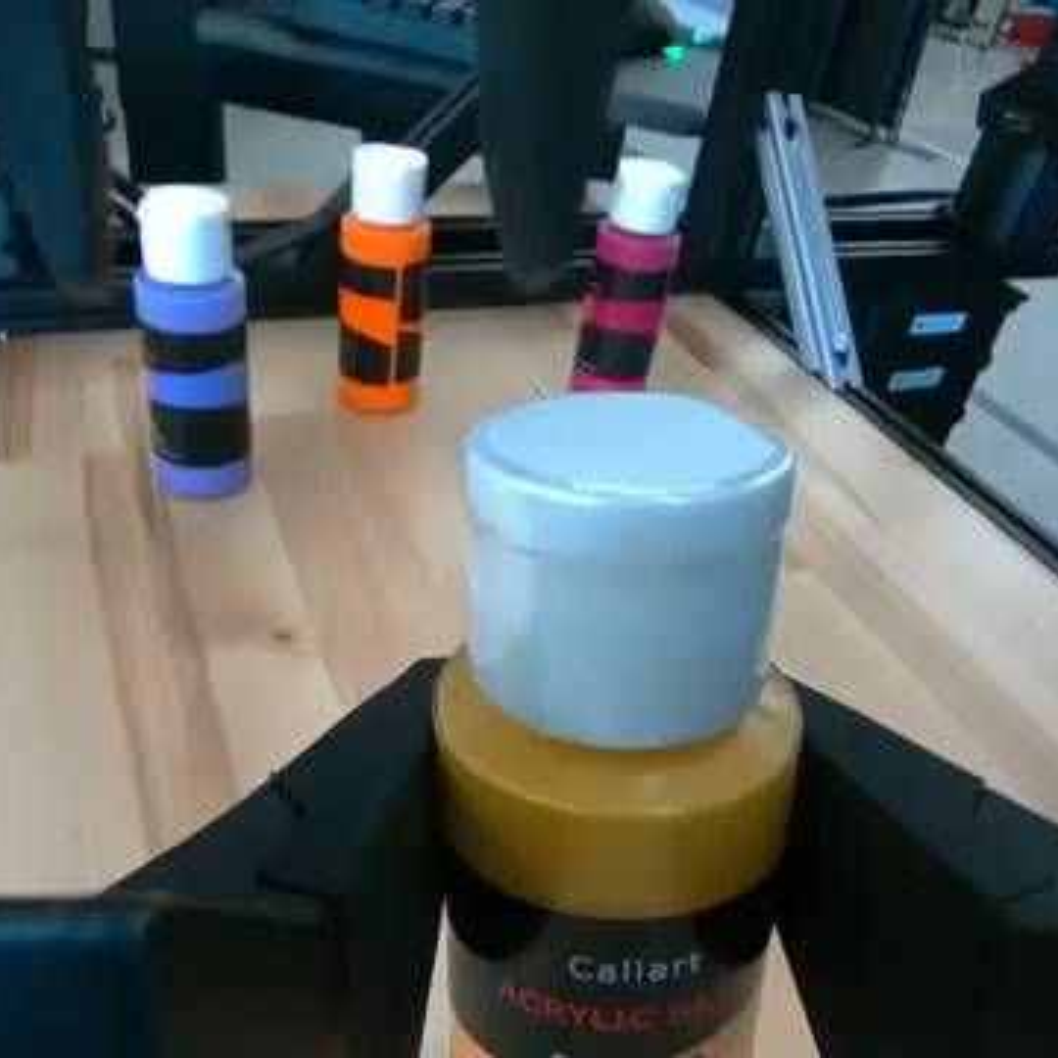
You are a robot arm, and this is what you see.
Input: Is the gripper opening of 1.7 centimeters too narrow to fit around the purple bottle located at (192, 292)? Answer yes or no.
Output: yes
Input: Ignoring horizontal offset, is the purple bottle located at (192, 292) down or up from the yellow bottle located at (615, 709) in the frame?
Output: up
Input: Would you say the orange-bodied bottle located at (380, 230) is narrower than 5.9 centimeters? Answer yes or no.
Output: yes
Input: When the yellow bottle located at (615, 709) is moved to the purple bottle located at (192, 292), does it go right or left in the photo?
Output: left
